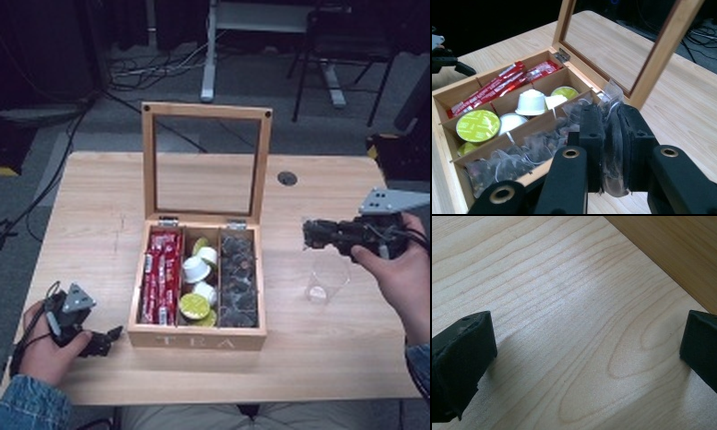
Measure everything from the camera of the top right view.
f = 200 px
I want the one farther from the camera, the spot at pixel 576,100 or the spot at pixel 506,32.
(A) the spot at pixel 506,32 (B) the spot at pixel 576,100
A
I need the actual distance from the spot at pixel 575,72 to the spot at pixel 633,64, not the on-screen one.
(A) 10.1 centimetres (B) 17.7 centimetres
A
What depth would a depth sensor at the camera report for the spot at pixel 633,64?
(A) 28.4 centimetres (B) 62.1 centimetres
A
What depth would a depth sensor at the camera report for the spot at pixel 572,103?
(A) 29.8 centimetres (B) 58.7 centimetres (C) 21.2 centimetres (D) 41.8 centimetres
A
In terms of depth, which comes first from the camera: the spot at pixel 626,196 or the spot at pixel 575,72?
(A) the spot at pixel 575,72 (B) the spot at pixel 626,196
B
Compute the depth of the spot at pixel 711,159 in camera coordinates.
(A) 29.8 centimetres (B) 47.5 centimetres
A
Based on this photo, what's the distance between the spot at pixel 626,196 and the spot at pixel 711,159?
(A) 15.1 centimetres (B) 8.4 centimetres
A
